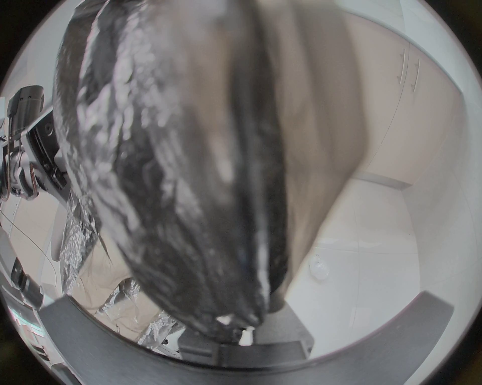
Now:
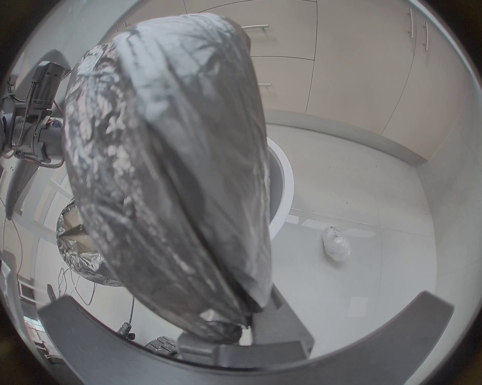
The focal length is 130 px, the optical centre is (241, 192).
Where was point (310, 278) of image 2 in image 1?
[299, 292]
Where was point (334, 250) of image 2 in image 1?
[314, 273]
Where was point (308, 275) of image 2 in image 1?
[297, 290]
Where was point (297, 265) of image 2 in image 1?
[289, 283]
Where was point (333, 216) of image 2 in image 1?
[317, 246]
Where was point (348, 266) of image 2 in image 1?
[328, 283]
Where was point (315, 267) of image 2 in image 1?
[302, 284]
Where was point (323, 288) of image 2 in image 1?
[308, 299]
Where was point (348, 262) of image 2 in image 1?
[328, 280]
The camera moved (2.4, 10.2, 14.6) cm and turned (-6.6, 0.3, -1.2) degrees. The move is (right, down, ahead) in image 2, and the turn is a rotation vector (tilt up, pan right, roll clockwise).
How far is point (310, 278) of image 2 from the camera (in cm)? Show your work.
In image 1: (299, 292)
Lens distortion: too large to triangulate
Depth ≈ 27.7 cm
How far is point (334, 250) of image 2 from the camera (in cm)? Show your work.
In image 1: (314, 273)
Lens distortion: too large to triangulate
Depth ≈ 26.3 cm
